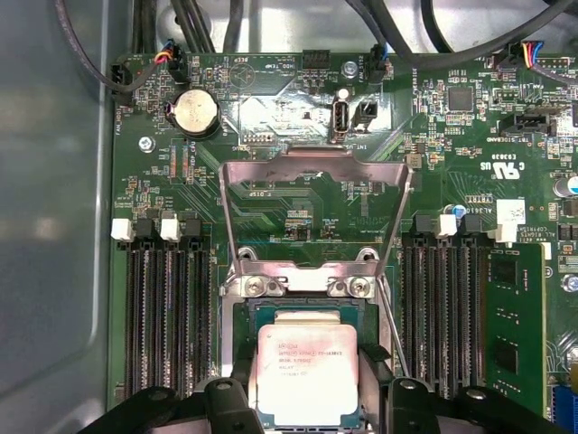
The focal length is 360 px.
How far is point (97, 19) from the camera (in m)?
0.16
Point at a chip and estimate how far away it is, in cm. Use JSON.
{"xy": [461, 97], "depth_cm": 16.6}
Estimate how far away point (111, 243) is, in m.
0.16
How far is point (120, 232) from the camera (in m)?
0.15
